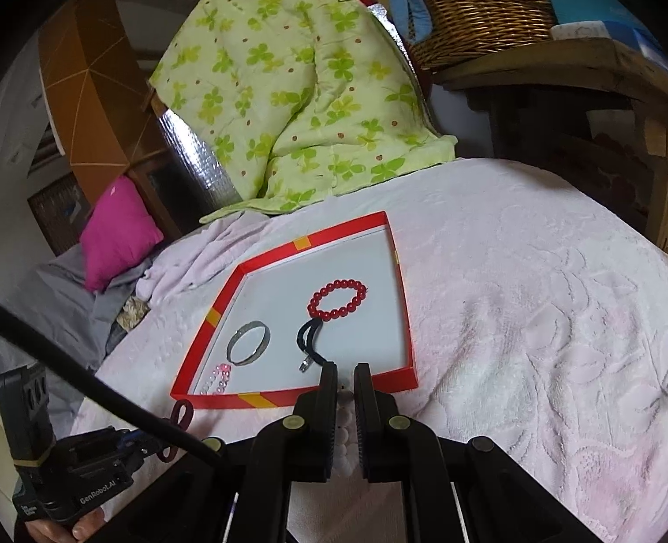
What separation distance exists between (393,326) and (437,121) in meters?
0.92

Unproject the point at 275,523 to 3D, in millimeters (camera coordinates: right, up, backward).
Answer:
(-12, -49, -35)

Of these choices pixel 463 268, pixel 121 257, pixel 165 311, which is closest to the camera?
pixel 463 268

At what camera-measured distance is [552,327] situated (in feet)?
0.55

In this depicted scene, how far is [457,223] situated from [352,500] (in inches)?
13.70

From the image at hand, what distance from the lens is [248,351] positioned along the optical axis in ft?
0.96

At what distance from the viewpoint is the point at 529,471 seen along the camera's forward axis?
9.7 centimetres

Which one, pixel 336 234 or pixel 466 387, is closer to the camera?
pixel 466 387

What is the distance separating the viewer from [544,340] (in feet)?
0.54

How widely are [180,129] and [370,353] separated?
3.907ft

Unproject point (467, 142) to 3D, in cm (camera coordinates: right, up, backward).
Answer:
(50.1, 51.0, -86.7)

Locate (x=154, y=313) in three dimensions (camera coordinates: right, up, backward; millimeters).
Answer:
(-479, -100, -603)

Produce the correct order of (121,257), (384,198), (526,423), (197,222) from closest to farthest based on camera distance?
1. (526,423)
2. (384,198)
3. (121,257)
4. (197,222)

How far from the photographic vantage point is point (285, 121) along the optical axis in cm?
82.0

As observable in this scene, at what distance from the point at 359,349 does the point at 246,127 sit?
895 millimetres

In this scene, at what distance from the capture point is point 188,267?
64.1cm

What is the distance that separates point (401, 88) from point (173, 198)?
3.204 feet

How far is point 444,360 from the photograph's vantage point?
19.7 cm

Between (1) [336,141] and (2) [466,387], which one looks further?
(1) [336,141]

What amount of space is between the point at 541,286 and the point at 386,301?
6.40 inches

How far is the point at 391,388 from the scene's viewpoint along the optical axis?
0.19m

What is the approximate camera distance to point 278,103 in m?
0.77

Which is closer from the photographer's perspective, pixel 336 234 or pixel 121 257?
pixel 336 234
